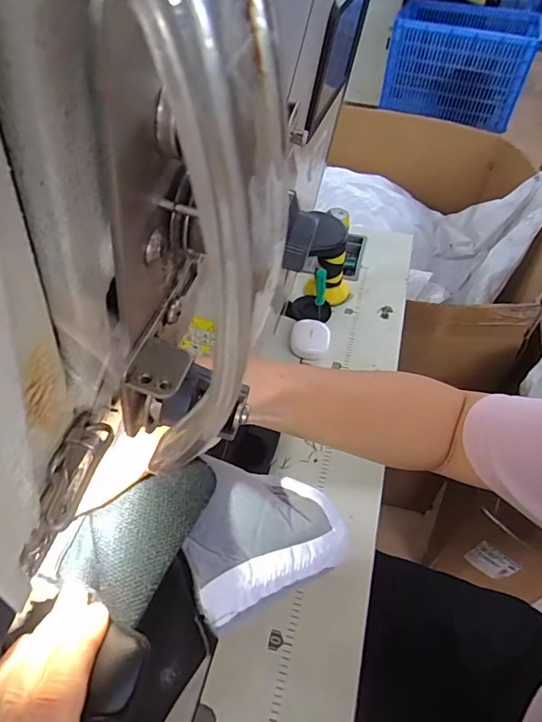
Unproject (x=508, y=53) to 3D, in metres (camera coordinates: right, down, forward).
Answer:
(1.038, -1.343, 2.077)

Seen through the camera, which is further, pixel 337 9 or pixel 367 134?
pixel 367 134

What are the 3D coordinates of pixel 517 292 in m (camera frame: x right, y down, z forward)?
(0.526, -0.147, 1.015)

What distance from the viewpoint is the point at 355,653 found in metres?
0.379

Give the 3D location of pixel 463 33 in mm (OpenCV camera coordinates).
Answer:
(856, -1457, 2115)

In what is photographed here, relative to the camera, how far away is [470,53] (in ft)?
7.107

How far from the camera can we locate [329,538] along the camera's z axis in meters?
0.261

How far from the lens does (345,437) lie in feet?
1.135

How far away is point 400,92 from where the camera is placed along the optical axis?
2354 mm

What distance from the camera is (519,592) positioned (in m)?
0.841

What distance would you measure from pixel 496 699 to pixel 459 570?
0.506m

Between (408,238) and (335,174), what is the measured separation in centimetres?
41.3

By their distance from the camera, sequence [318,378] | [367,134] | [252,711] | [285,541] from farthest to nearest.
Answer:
[367,134] > [252,711] > [318,378] > [285,541]

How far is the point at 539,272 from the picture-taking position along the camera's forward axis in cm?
99.2

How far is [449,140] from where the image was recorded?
3.864 feet

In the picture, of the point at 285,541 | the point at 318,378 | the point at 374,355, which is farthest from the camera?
the point at 374,355

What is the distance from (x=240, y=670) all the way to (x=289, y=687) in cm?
3.9

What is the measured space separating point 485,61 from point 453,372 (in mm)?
2024

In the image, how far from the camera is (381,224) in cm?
101.3

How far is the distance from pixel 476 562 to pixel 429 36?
2267mm

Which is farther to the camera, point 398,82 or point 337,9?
point 398,82

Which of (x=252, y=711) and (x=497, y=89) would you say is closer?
(x=252, y=711)

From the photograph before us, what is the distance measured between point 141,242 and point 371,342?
0.513 m
